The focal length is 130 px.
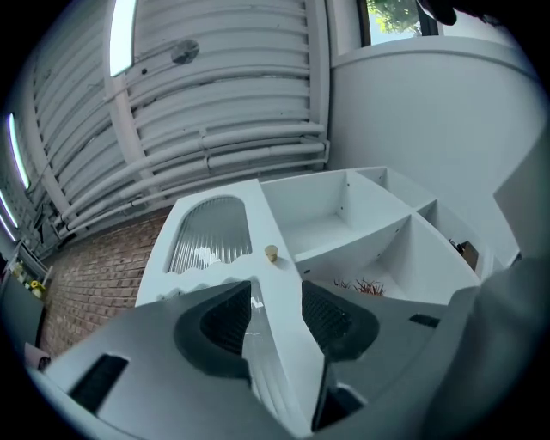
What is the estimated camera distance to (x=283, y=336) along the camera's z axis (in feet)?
0.384

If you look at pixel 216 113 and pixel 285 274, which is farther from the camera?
pixel 216 113

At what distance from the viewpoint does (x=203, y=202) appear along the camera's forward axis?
1.212ft

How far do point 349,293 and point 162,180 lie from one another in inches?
48.89

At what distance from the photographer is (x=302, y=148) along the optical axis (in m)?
0.989

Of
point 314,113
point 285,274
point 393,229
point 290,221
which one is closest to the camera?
point 285,274

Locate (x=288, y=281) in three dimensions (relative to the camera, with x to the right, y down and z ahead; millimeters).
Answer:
(16, 88, 170)

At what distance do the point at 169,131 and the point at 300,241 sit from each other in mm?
1479

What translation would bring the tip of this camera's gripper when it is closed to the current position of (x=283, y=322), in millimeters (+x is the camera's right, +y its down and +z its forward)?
(-1, 70, 19)

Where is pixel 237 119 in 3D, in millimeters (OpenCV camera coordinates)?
(-369, -927, 1024)

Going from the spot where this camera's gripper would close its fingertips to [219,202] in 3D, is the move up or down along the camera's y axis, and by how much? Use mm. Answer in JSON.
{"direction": "up", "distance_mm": 100}

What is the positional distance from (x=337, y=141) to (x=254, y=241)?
1324 mm

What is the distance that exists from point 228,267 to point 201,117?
1382 mm

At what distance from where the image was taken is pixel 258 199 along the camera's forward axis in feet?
1.093

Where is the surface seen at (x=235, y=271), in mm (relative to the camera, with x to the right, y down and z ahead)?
(-65, 82, 188)

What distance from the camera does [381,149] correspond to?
696 mm

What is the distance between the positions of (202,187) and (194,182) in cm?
10.3

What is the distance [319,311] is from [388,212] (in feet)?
1.518

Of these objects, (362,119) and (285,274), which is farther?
(362,119)

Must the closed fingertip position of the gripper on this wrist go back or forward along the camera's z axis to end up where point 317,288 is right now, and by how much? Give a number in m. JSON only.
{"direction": "back", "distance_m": 0.030}

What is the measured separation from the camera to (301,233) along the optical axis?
579mm

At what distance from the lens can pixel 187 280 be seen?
0.580 feet

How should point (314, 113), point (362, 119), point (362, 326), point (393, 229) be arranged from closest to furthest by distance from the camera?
point (362, 326) → point (393, 229) → point (362, 119) → point (314, 113)

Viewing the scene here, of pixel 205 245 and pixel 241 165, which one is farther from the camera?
pixel 241 165

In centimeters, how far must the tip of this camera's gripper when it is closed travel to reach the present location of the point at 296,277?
7.3

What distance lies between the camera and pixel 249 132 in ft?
2.673

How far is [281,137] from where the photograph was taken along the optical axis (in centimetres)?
123.5
